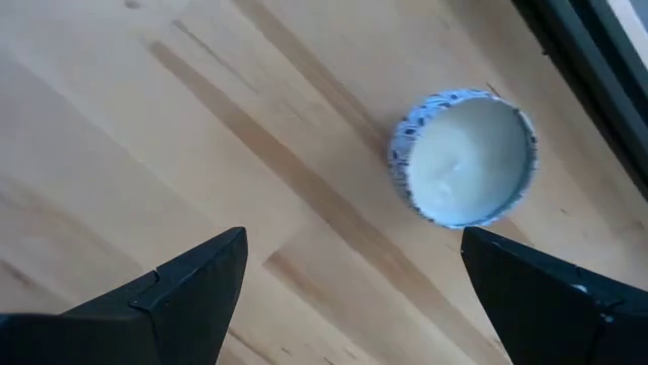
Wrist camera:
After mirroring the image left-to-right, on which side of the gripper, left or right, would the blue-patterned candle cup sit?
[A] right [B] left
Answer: [B]
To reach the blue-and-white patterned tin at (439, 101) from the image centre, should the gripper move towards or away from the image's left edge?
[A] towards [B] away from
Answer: [B]
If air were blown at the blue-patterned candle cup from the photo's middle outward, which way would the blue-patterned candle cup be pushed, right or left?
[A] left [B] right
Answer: [B]
